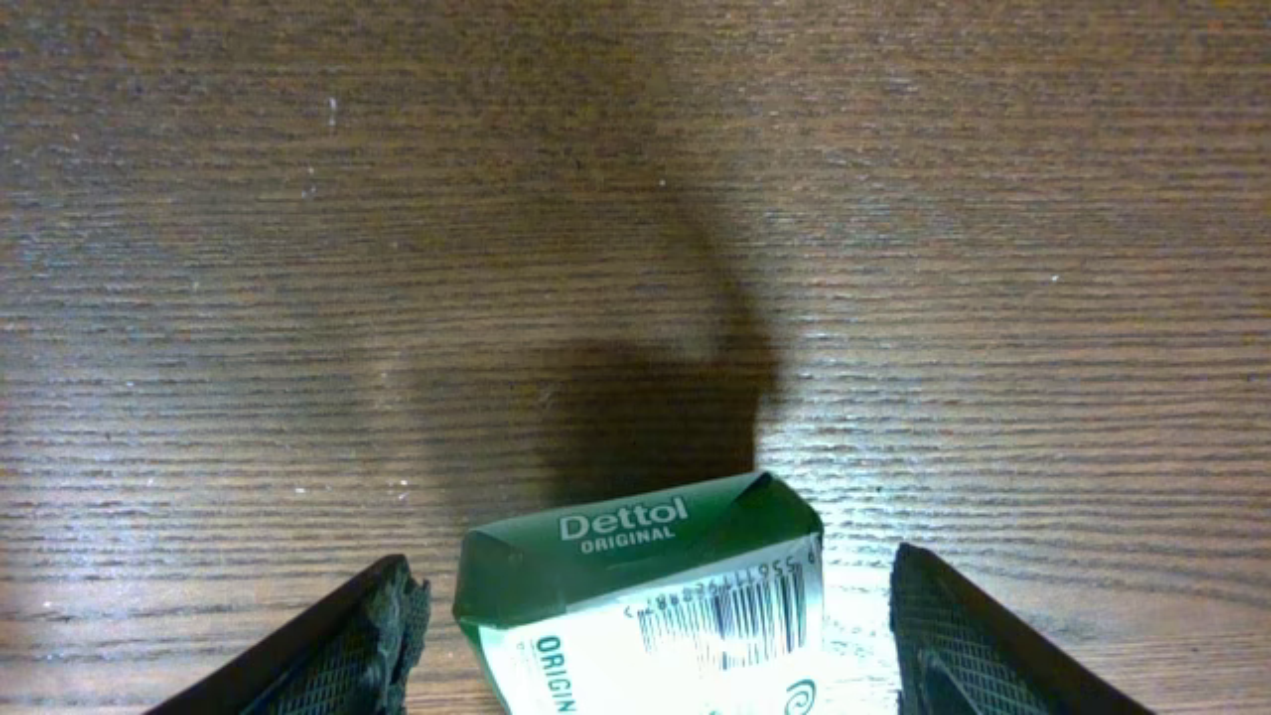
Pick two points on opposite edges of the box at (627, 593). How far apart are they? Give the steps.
Actual size ≈ 5.4 cm
Edge pixels: (457, 593), (821, 593)
Size in pixels = 821 - 457 = 364 px
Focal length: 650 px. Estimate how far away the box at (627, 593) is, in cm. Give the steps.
Distance from the camera = focal length × actual size / size in pixels = 650 × 5.4 / 364 = 9.6 cm
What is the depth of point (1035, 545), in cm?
13.1
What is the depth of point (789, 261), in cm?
10.9
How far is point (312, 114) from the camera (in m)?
0.10
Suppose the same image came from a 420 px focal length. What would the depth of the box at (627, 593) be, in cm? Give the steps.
Distance from the camera = focal length × actual size / size in pixels = 420 × 5.4 / 364 = 6.2 cm
